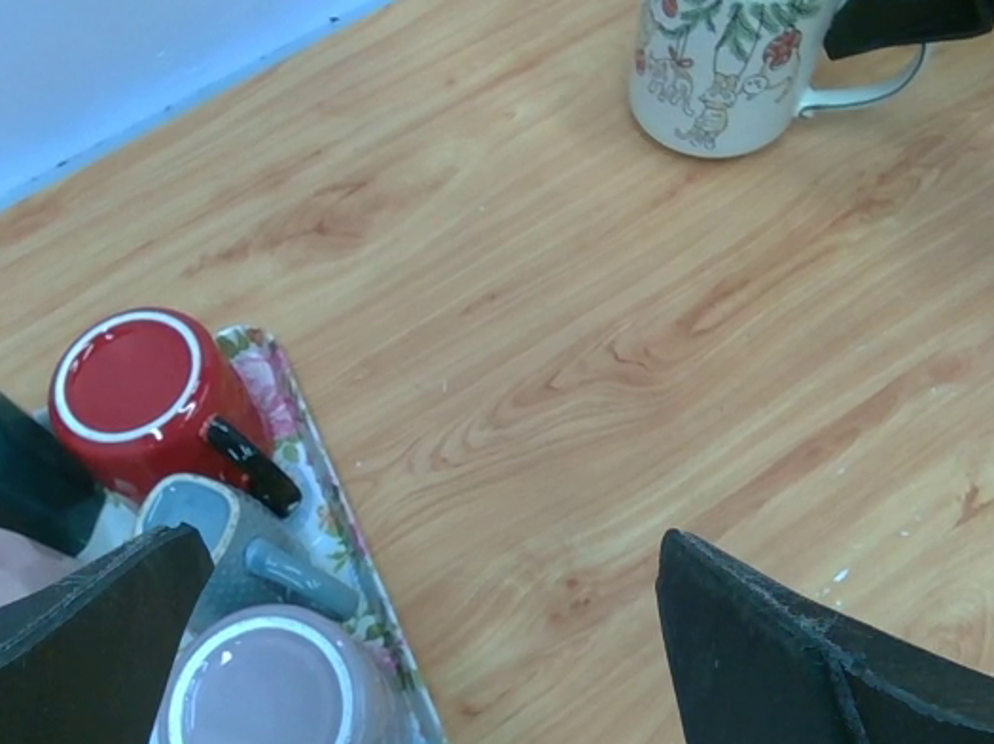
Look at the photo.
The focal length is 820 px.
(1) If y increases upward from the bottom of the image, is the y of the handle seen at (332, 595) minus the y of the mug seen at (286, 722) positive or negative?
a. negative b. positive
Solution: b
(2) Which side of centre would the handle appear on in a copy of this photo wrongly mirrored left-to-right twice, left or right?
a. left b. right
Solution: a
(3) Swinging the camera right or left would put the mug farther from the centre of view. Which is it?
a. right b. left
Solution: a
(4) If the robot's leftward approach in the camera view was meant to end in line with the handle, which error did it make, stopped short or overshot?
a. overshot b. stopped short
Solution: b
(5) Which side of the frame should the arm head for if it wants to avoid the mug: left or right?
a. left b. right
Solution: b
